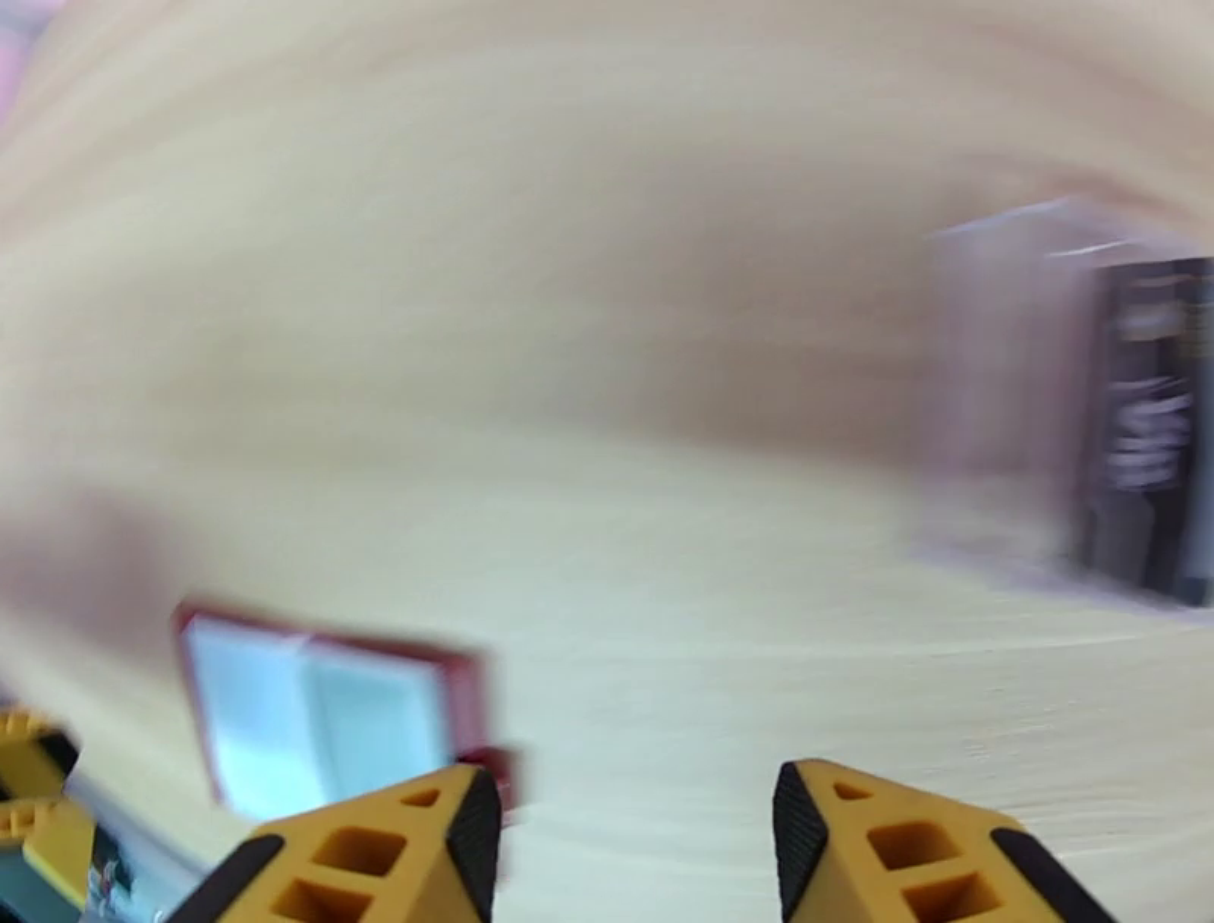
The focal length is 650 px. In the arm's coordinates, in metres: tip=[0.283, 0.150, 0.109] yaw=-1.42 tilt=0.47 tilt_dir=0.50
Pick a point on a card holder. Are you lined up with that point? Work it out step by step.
Card holder: pixel (328, 721)
Going straight down, the gripper lands at: (699, 623)
Error right in the picture ≈ -0.136 m
Error up in the picture ≈ -0.046 m
Picture right, in the arm's axes = (cos(yaw), sin(yaw)) = (cos(-1.42), sin(-1.42)) = (0.150, -0.989)
Picture up, in the arm's axes = (-sin(yaw), cos(yaw)) = (0.989, 0.150)
Move = error right × picture right + error up × picture up = -0.136 × (0.150, -0.989) + (-0.046) × (0.989, 0.150) = (-0.066, 0.128) m
Target = tip + move = (0.283, 0.150) + (-0.066, 0.128) = (0.217, 0.278) m
Length of the move = √((-0.066)² + 0.128²) = 0.144 m
Lined up (within 0.02 m)? 0.144 ≥ 0.02, so no
